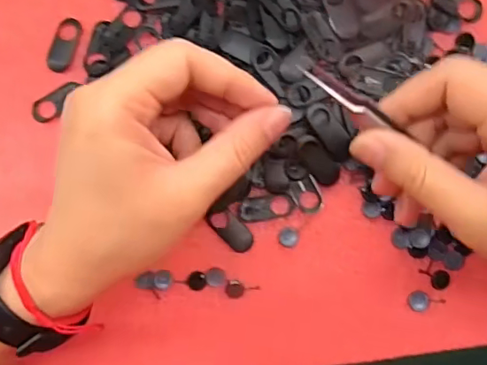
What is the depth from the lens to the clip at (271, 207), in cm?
30.0
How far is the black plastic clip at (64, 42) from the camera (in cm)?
30.6
